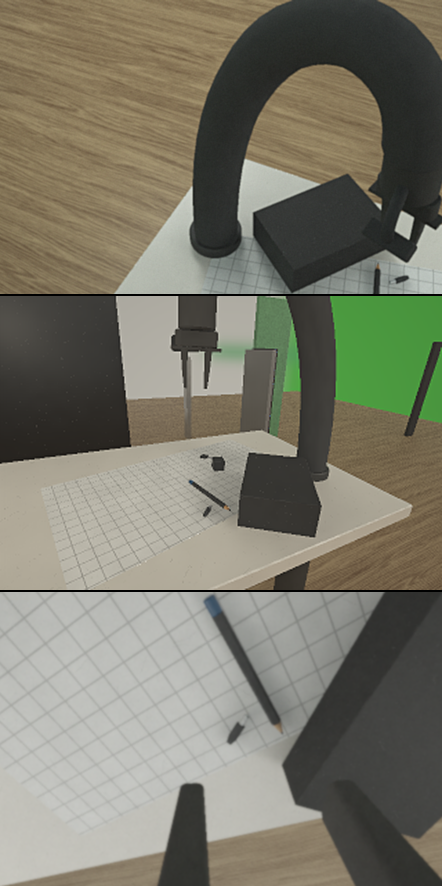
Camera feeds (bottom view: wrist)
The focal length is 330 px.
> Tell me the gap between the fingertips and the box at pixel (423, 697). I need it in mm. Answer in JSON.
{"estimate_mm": 208}
